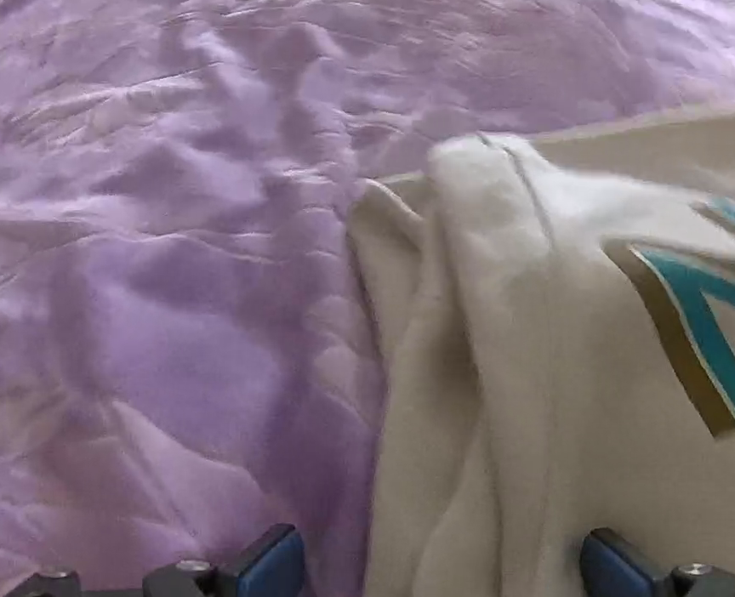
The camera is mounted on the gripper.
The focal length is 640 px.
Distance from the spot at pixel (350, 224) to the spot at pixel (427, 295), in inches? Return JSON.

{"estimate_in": 2.5}

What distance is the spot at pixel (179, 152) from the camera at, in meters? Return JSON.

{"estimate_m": 0.247}

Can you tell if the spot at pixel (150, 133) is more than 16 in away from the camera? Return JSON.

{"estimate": false}

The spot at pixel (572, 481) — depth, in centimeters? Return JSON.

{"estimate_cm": 13.0}

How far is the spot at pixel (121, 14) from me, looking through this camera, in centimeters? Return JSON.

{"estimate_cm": 34.4}

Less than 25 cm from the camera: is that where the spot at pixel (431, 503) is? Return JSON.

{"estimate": true}

